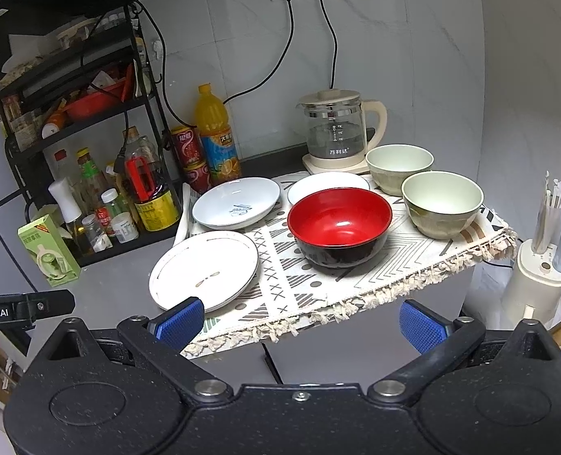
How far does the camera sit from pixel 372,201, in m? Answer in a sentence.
The camera is separated from pixel 372,201 by 0.512m.
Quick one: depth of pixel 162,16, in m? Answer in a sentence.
Pixel 162,16 sits 0.584m from the camera.
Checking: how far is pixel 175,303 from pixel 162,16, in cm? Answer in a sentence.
distance from pixel 175,303 to pixel 162,16 is roughly 67.7cm
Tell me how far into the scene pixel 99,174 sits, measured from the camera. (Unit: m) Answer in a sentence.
Pixel 99,174 is at a depth of 0.634m.
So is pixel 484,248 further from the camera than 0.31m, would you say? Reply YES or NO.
YES
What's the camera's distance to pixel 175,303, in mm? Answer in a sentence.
The distance from the camera to pixel 175,303 is 480mm.
